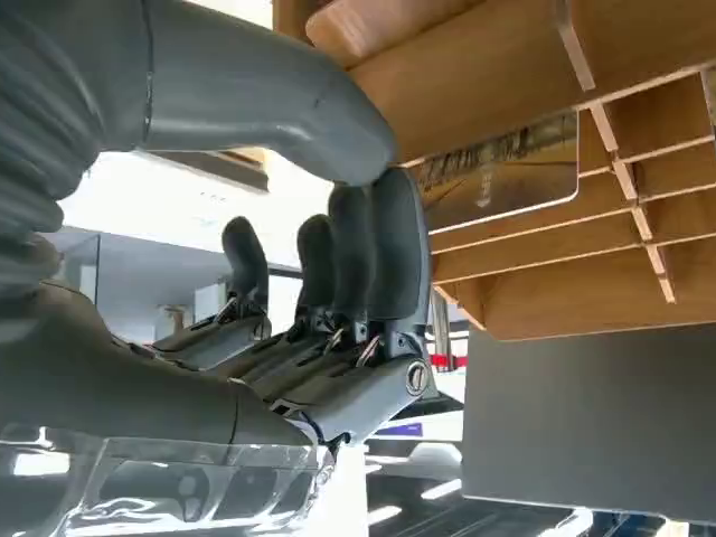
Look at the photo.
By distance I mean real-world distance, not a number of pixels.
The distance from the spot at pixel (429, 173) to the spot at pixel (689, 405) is 0.21 m.
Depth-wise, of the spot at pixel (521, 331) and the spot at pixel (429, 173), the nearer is the spot at pixel (429, 173).
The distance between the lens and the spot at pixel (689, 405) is 0.26 m.
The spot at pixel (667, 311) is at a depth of 0.22 m.
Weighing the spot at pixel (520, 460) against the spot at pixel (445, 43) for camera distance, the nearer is the spot at pixel (445, 43).
